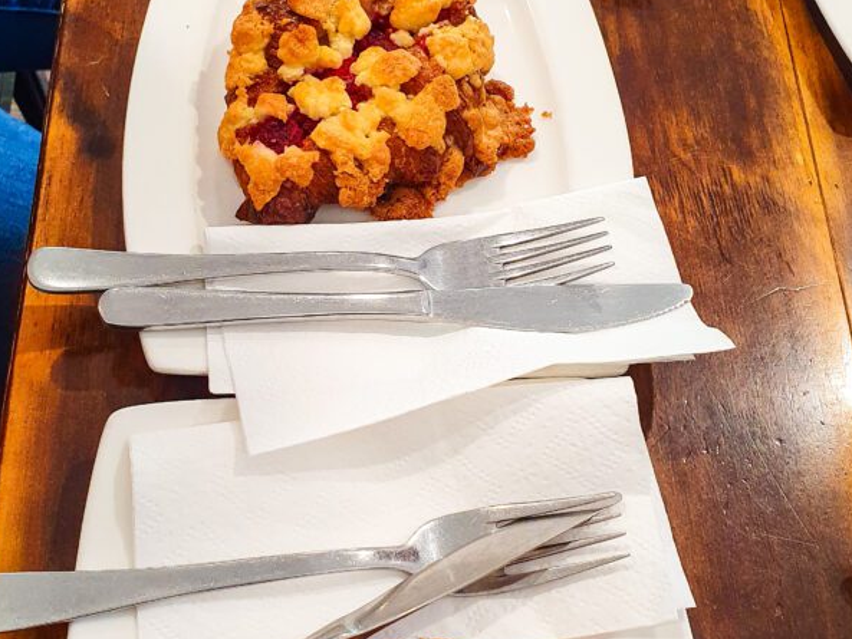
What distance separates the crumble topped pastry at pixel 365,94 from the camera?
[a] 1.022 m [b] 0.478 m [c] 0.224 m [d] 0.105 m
[b]
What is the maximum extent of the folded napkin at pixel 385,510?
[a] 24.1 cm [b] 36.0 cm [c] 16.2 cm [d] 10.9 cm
[c]
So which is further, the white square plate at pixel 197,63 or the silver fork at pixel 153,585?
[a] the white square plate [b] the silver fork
[a]
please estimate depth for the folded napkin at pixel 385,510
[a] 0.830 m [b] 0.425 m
[b]
